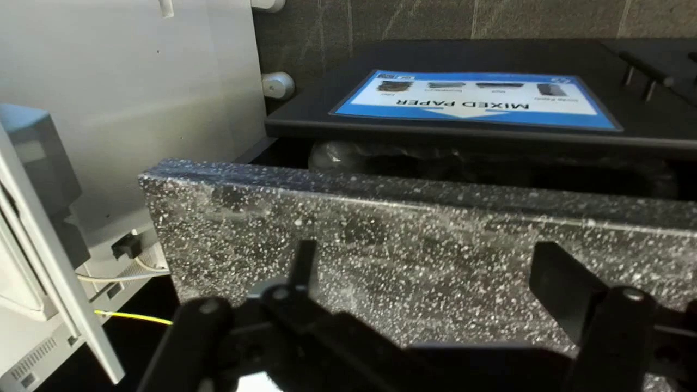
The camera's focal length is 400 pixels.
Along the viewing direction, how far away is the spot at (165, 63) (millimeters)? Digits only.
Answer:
780
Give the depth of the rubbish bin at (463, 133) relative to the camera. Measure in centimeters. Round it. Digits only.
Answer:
40
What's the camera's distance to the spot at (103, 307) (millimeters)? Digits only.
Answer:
643
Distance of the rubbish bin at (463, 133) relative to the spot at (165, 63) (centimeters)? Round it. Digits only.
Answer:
64
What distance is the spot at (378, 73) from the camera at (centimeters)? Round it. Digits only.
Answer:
63
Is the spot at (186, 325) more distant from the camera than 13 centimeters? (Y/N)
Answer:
N
